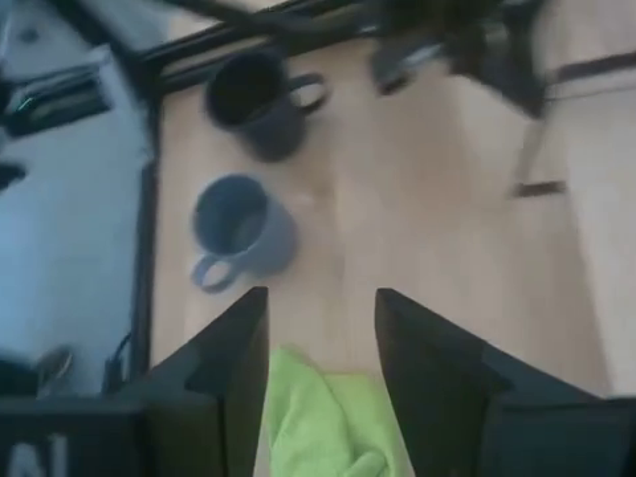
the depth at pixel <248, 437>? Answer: 0.081 m
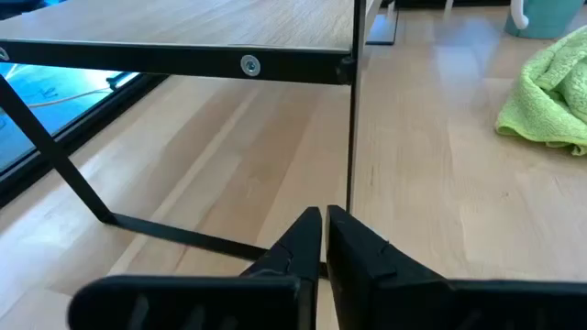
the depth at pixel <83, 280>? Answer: 0.204 m
